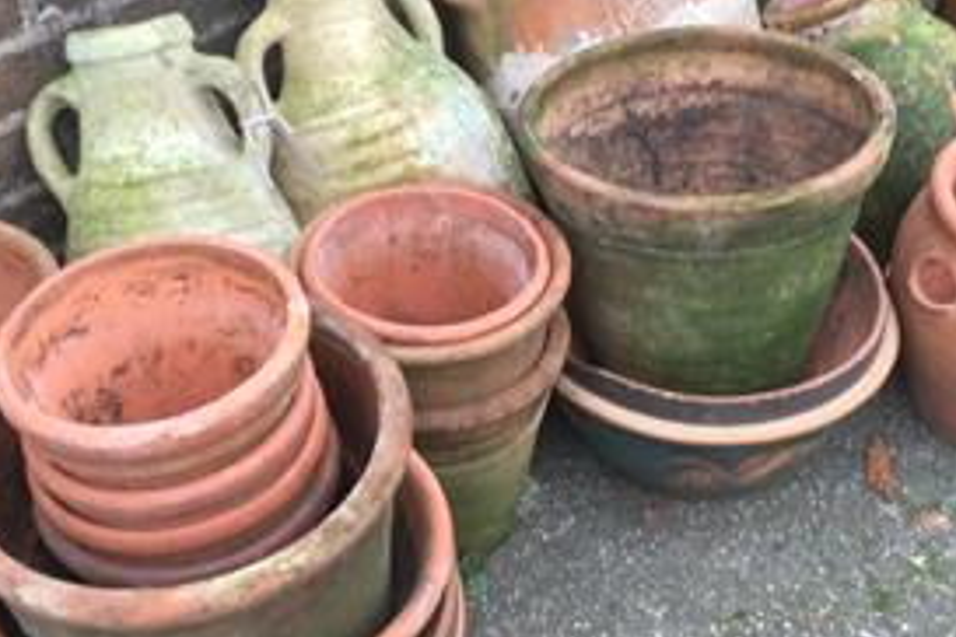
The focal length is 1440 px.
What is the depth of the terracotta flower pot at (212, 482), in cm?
162.3
